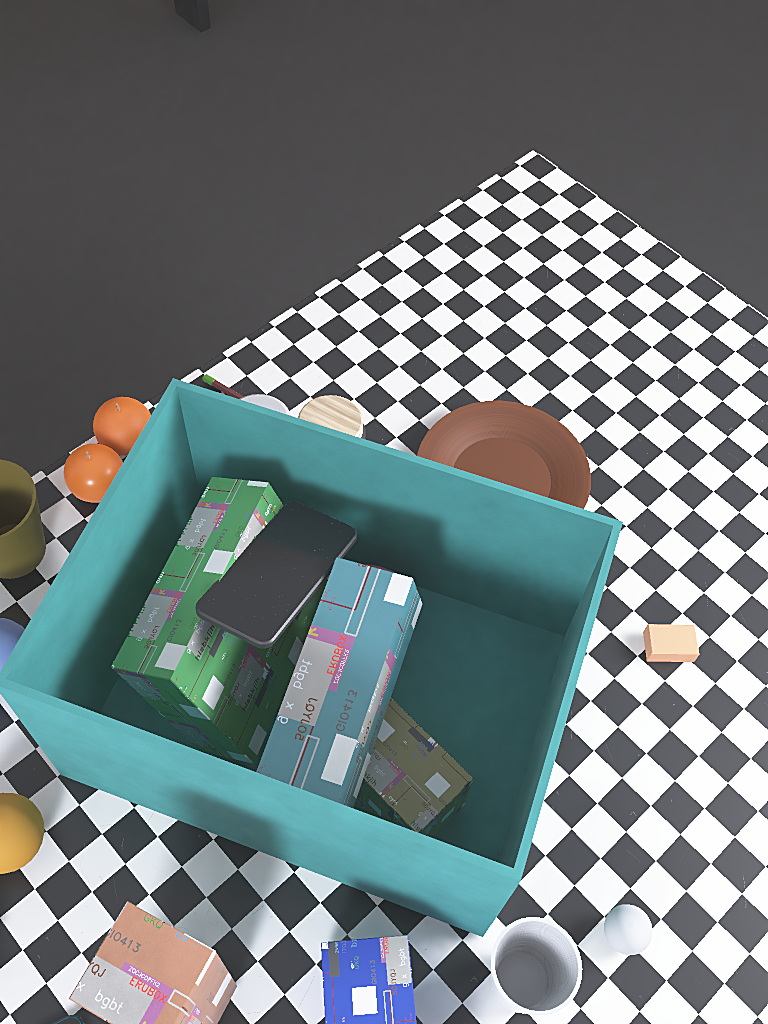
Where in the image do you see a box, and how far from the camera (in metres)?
(412, 777), 0.891 metres

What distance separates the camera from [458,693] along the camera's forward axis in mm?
1018

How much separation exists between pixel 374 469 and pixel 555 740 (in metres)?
0.283

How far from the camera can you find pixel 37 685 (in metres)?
0.839

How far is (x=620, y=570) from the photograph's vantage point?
1.095 m

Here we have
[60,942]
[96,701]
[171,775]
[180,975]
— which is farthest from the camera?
[96,701]

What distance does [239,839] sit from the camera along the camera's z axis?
928 mm

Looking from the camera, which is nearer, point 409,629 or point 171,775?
point 171,775

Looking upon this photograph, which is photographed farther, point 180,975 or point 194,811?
point 194,811

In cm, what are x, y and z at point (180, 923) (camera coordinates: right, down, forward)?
(-17.2, 34.8, 90.7)

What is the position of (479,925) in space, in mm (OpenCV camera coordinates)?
(78, 338, 877)

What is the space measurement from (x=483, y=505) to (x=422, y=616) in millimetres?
190

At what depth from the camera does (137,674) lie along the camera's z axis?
85.4 centimetres

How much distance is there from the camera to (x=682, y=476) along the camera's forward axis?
45.56 inches

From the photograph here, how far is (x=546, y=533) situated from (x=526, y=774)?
0.212 m

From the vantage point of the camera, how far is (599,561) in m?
0.892

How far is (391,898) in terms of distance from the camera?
0.910 meters

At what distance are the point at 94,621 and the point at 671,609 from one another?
0.559 m
